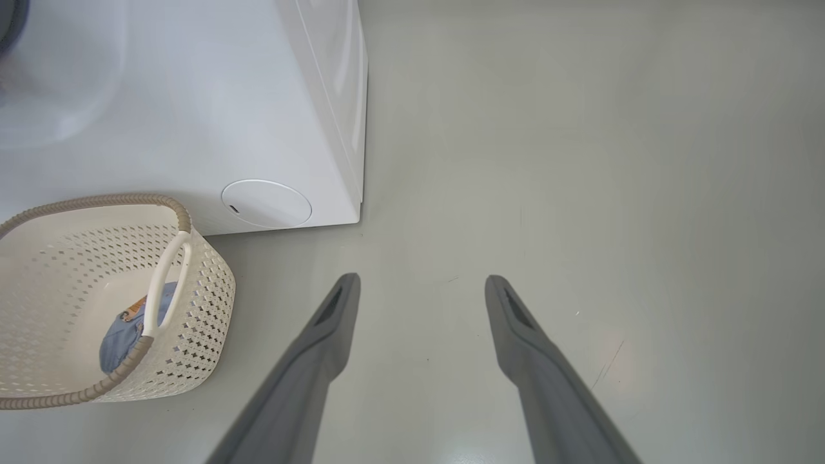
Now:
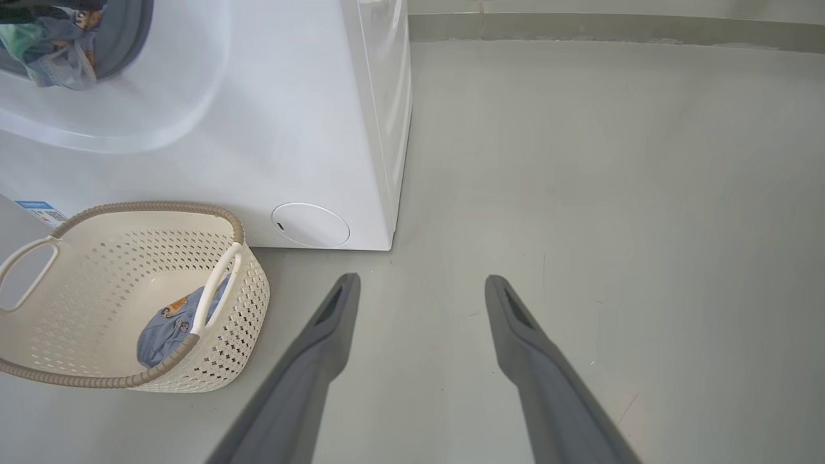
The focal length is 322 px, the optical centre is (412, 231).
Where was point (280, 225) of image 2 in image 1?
[233, 208]
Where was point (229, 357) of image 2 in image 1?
[196, 355]
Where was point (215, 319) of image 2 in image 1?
[170, 318]
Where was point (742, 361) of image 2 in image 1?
[723, 293]
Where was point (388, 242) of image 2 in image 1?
[356, 214]
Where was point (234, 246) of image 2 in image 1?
[180, 235]
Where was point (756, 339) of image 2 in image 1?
[736, 270]
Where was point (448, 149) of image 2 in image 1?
[411, 109]
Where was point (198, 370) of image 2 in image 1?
[162, 373]
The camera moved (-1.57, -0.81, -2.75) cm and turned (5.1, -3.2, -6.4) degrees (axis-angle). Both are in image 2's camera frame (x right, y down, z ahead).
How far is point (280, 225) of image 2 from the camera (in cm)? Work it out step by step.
In image 1: (233, 208)
Lens distortion: small
Without the rotation = (233, 208) rotated by (-5.1, 3.2, 6.4) degrees = (259, 219)
Disparity in x = 259 - 280 = -21 px
Pixels from centre = 259 - 412 = -153 px
Depth = (focal length * move right - pixels from centre * move ahead) / disparity = (322 * (-1.57) - (-153) * (-2.75)) / (-21) = (-505.54 - 420.75) / (-21) = -926.29 / (-21) = 44.1 cm
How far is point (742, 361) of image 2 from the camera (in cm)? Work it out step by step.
In image 1: (723, 293)
Lens distortion: too large to triangulate
Depth by eye ≈ 37.5 cm
